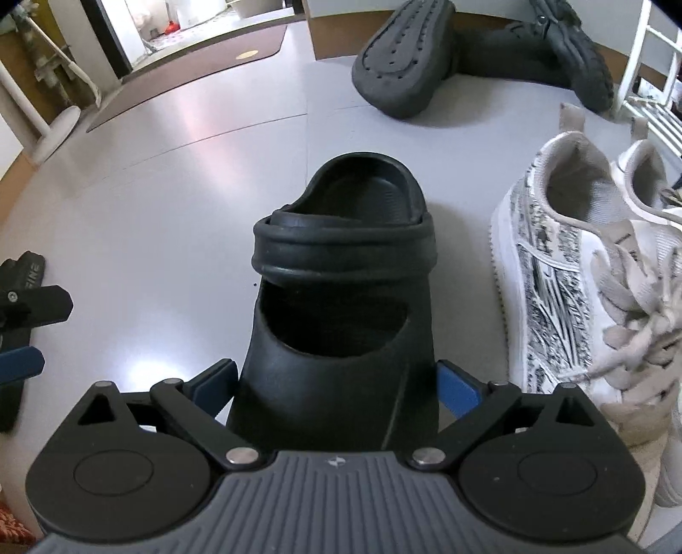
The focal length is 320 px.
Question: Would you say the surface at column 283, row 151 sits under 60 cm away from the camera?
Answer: Yep

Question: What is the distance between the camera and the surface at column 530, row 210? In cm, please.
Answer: The surface at column 530, row 210 sits about 15.7 cm away.

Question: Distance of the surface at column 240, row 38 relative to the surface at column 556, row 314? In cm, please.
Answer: About 103.2 cm, straight-line.

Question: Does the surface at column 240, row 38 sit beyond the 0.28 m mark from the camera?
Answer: Yep

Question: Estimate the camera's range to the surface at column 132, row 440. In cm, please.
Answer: The camera is 5.3 cm from the surface at column 132, row 440.

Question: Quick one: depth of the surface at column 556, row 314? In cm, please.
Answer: I'd estimate 13.8 cm.

